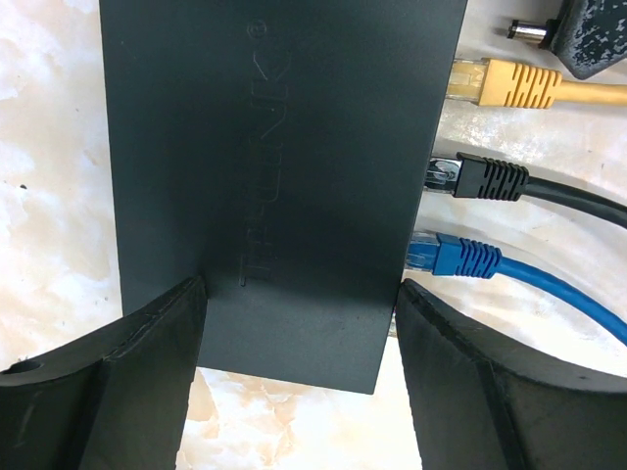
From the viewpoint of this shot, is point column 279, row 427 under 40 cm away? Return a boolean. true
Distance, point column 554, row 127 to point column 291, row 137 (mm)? Straight line: 89 mm.
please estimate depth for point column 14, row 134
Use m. Estimated at 0.158 m.
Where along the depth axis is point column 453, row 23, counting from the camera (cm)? 11.1 cm or so.
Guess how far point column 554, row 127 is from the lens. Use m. About 0.144 m.
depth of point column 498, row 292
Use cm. Its depth is about 17.0 cm.
